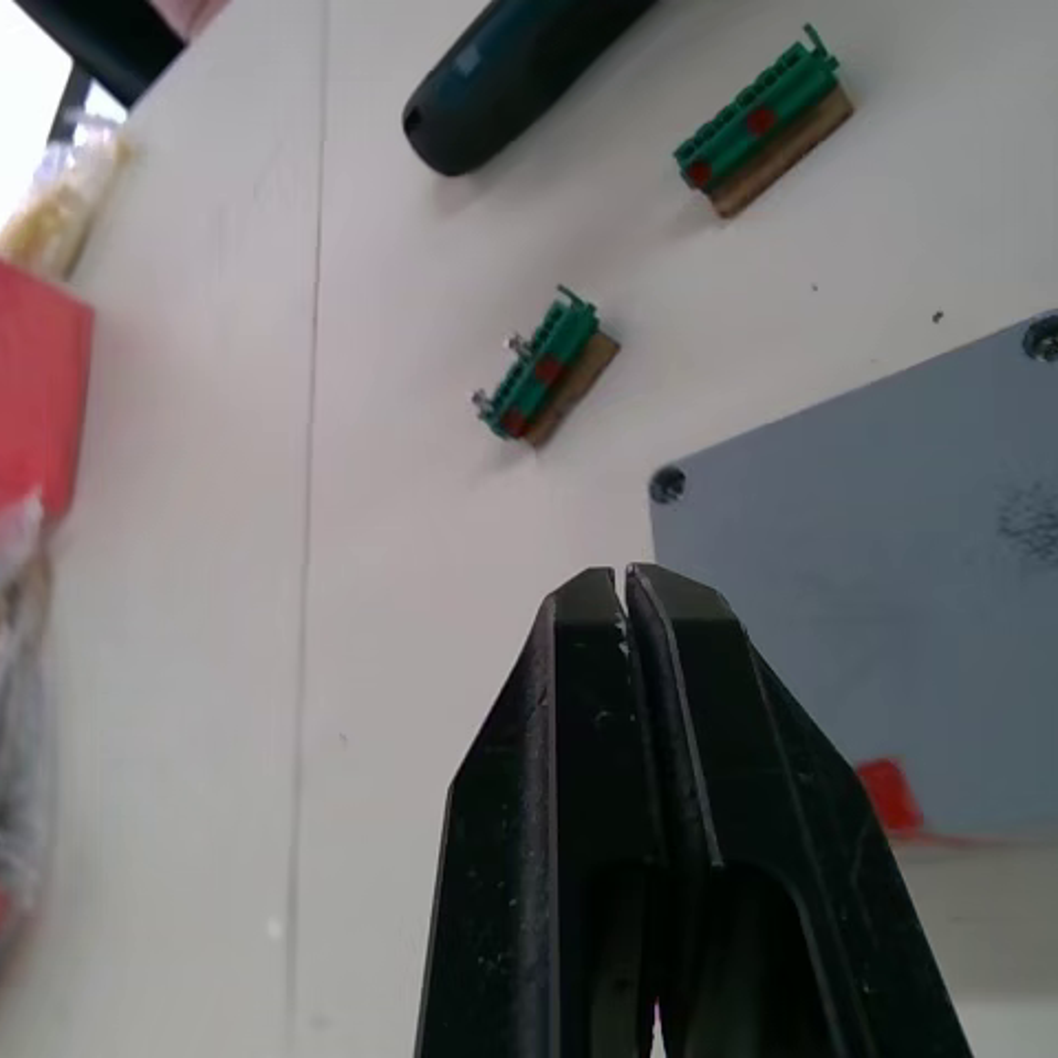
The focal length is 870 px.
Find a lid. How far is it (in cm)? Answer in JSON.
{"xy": [935, 583], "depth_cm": 12.1}
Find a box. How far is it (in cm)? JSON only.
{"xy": [944, 805], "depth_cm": 11.1}
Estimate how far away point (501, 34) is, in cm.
29.3
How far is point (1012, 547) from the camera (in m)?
0.116
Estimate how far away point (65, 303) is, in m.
0.530
